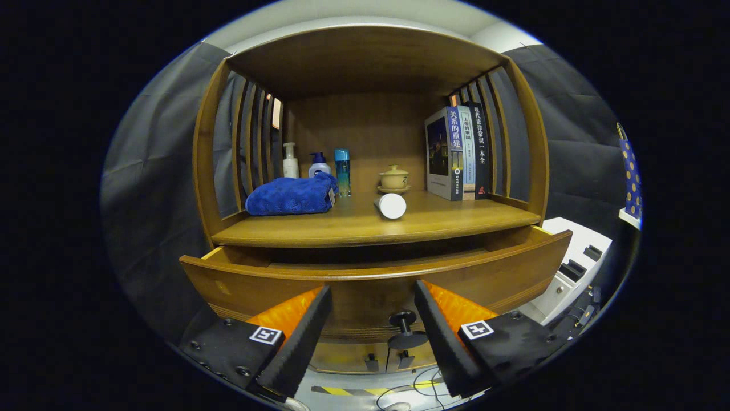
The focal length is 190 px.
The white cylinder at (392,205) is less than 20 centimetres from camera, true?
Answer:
No
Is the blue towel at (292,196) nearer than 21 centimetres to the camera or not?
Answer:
No
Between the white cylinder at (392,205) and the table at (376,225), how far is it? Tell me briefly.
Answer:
Straight line: 4.2 centimetres.
